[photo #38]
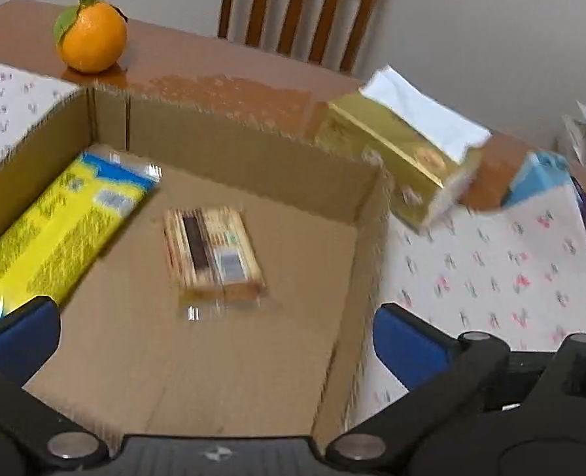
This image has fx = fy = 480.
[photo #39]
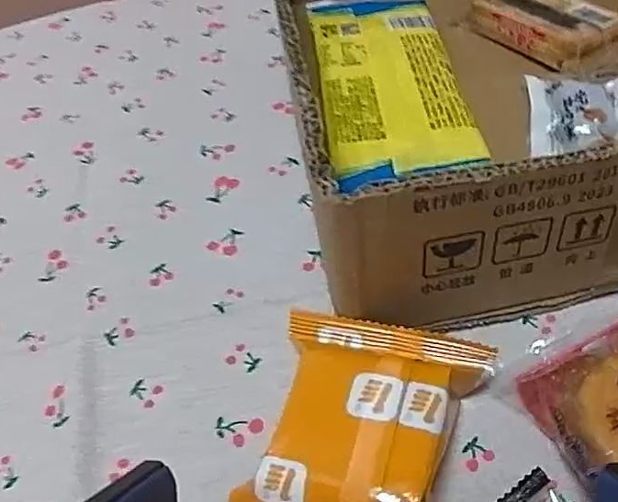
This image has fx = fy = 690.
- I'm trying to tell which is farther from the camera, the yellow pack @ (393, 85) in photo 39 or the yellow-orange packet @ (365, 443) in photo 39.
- the yellow pack
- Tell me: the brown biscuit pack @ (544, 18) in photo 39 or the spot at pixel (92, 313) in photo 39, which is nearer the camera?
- the spot at pixel (92, 313) in photo 39
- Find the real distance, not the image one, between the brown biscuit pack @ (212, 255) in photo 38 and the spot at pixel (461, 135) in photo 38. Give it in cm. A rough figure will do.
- around 27 cm
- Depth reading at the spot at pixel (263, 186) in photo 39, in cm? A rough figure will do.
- around 31 cm
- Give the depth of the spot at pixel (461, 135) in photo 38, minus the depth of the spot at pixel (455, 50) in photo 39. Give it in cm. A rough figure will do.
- 8 cm
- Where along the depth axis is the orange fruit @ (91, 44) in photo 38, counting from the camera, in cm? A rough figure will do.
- around 44 cm
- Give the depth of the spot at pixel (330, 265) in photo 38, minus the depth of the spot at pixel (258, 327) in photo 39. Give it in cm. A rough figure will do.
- 11 cm
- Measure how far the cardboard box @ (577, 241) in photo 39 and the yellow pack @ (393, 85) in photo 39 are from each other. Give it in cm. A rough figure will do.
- around 12 cm
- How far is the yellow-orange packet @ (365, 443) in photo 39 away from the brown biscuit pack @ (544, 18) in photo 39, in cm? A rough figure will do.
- around 25 cm
